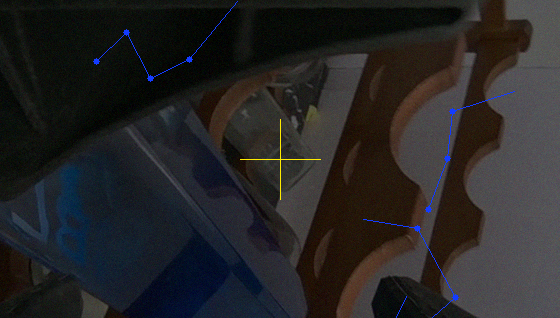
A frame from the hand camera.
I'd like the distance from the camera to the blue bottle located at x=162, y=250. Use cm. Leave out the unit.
21.6
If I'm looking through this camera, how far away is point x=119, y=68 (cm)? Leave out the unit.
10.5
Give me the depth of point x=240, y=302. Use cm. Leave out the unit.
25.0
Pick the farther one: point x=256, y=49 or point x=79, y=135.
point x=79, y=135
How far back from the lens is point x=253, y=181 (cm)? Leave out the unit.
58.9
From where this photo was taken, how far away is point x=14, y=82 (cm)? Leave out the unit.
9.6
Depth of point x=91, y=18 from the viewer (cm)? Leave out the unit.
9.4
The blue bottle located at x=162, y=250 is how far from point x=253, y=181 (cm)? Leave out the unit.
37.3
